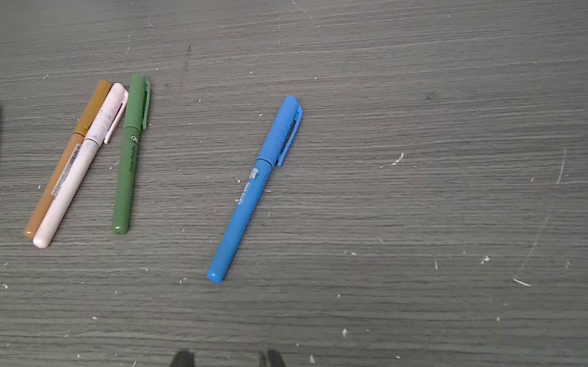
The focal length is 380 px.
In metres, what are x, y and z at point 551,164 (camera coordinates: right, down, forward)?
(0.156, -0.013, 0.265)

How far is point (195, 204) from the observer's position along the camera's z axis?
249mm

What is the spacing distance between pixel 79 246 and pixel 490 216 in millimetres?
257

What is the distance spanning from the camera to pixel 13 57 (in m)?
0.34

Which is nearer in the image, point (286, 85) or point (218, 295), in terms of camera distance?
point (218, 295)

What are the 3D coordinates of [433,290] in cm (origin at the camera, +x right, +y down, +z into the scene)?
(7.2, 5.3, 22.3)

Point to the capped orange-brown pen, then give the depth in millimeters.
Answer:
(65, 157), 258 millimeters

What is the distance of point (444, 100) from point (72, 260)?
0.28 m

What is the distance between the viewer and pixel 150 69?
1.052 feet

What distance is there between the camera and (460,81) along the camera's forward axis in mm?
303

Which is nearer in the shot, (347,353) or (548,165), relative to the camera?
(347,353)

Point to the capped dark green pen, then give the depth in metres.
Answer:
(131, 157), 0.258 metres

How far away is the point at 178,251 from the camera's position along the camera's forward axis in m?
0.23

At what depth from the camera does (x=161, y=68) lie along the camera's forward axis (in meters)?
0.32

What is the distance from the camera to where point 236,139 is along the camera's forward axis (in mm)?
277

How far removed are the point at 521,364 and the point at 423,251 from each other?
6.1 cm

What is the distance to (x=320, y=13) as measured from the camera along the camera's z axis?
354mm

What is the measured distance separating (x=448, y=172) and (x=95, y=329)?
0.23 m
